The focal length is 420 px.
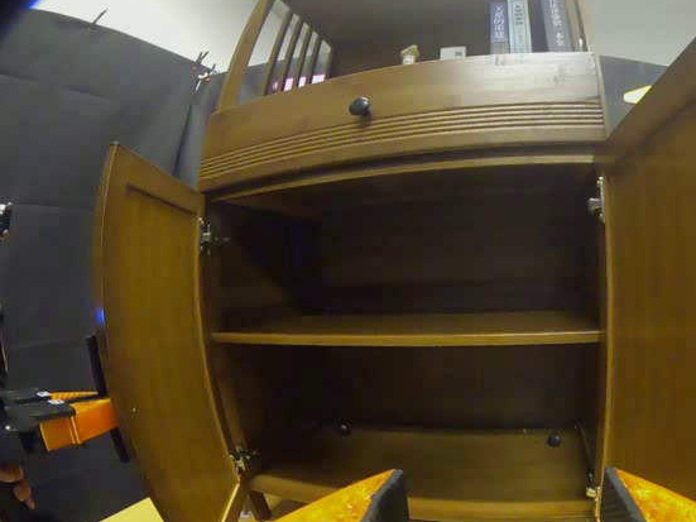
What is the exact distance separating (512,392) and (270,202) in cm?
61.4

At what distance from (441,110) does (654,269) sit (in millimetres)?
326

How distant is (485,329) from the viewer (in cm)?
45.3

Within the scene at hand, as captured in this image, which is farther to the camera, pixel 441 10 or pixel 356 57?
pixel 356 57

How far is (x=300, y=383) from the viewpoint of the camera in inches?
30.97

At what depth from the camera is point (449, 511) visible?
45.3 centimetres

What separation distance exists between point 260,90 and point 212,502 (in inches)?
30.97

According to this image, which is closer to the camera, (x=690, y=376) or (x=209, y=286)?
(x=690, y=376)

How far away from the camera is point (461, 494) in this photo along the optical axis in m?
0.49

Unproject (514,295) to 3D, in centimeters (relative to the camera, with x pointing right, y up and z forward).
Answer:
(30.8, -7.1, 70.7)

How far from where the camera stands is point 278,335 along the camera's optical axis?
525 millimetres

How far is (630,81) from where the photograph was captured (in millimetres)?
1135

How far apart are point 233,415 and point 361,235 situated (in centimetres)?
46.2

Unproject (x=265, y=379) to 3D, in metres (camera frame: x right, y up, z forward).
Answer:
(-0.156, -0.224, 0.685)

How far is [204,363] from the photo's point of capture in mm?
561

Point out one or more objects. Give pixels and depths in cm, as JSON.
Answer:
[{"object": "brown shoe cabinet", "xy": [403, 114], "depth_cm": 47.2}]

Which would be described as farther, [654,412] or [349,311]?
[349,311]

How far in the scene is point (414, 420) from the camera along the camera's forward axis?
815 mm
